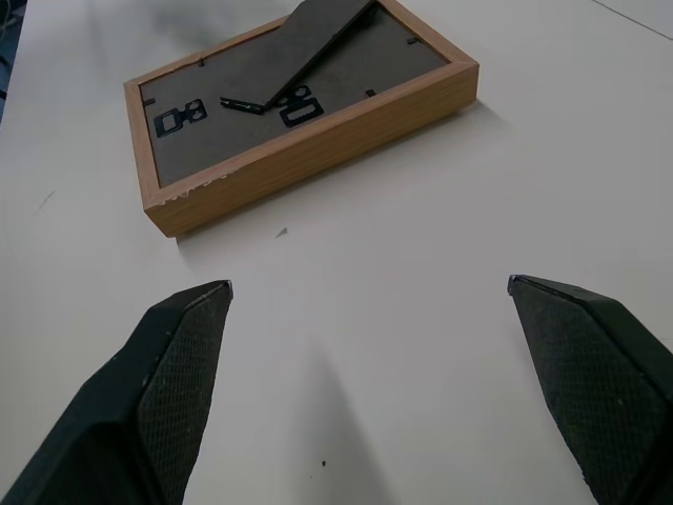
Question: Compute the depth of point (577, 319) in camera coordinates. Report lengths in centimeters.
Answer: 7.5 cm

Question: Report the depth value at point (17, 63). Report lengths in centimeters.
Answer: 34.8 cm

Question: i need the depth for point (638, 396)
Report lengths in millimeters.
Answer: 60 mm

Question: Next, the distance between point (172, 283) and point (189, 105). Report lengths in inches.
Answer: 4.0 in

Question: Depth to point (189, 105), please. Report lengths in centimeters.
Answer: 22.5 cm

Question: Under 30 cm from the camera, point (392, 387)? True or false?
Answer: True

